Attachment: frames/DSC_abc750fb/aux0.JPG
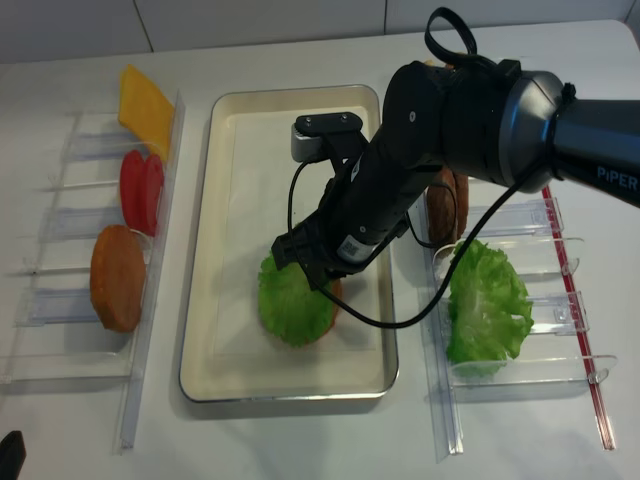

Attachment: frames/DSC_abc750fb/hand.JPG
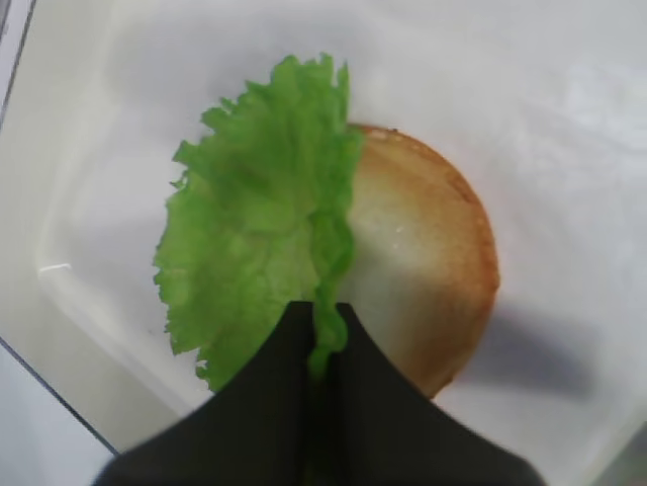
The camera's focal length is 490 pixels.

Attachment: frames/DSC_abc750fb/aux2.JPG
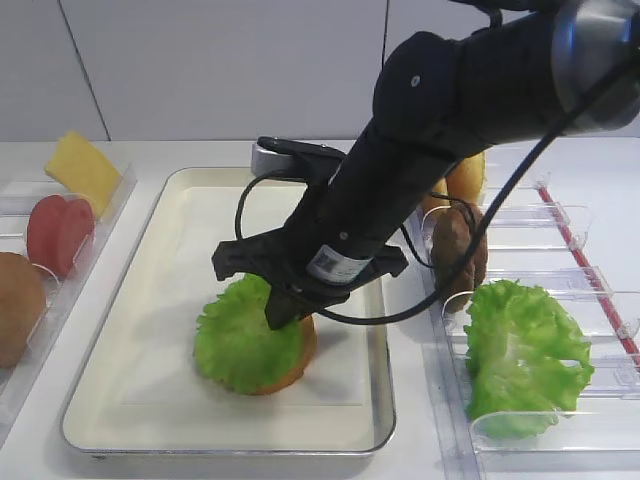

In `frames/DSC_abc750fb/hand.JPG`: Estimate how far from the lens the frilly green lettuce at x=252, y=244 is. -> 14.8 cm
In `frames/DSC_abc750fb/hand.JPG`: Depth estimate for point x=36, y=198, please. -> 21.6 cm
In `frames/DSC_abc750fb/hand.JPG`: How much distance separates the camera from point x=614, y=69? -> 12.7 cm
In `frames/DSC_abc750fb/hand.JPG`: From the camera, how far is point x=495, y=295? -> 14.3 cm
